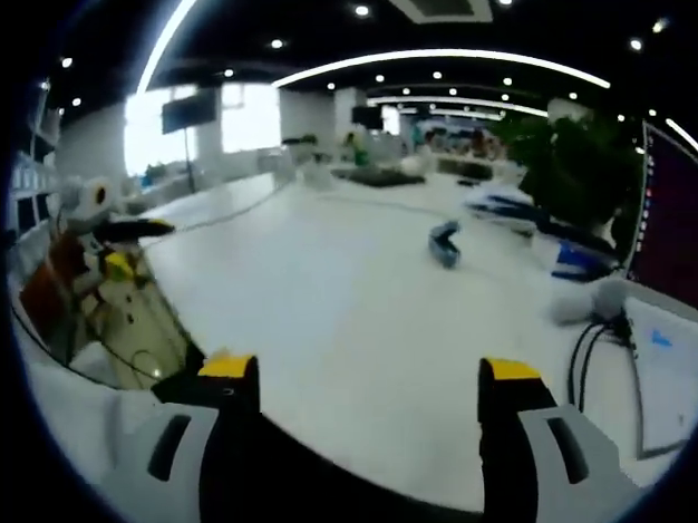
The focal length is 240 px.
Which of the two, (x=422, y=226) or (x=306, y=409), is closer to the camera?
(x=306, y=409)

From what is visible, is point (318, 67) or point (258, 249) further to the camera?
point (318, 67)

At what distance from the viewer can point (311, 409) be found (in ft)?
0.458

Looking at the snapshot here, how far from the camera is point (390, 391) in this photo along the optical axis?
0.151 m

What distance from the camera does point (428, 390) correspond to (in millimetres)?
147

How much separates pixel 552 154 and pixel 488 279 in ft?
0.785

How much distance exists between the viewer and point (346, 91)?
15.210 ft

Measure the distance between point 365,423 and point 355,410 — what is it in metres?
0.012

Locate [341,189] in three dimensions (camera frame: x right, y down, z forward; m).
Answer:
(-0.024, -0.229, 0.727)

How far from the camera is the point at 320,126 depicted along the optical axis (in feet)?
16.861

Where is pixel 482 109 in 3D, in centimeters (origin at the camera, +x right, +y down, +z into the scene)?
(303.2, -350.9, 400.9)

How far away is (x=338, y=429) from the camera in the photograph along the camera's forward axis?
126 millimetres

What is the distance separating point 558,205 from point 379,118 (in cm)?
433.1

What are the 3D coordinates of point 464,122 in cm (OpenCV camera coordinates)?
(251.9, -309.1, 413.8)

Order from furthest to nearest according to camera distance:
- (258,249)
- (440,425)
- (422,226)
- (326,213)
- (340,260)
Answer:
(326,213) > (422,226) > (258,249) > (340,260) > (440,425)

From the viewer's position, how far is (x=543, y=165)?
255 mm

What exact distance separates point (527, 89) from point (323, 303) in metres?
5.816

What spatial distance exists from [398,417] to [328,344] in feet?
0.286

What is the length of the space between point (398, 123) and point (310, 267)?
5600 mm

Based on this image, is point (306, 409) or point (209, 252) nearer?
point (306, 409)

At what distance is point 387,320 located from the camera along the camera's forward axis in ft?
0.713

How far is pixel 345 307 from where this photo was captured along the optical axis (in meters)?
0.237

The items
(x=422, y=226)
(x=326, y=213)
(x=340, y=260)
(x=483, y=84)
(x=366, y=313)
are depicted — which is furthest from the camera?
(x=483, y=84)
